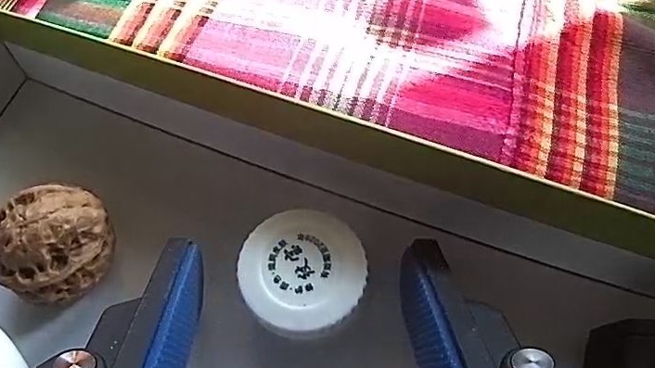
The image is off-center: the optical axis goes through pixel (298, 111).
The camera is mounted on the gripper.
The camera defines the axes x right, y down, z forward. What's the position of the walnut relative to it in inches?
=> (-2.1, 1.1, 4.5)
